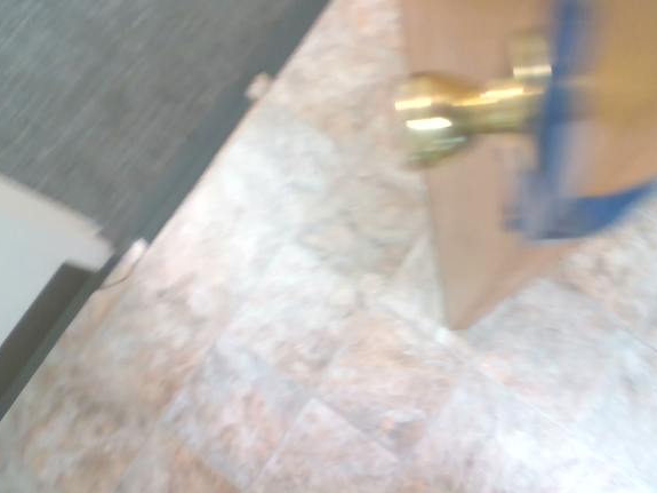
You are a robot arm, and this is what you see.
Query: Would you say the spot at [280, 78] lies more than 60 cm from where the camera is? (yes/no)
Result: Yes.
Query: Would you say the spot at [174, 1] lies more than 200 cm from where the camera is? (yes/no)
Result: No.
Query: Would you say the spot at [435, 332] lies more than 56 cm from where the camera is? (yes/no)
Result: Yes.
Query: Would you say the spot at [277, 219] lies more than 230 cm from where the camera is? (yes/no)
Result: No.
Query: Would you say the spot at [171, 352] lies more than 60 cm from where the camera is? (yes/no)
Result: Yes.
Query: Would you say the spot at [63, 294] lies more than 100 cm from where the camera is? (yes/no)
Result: Yes.
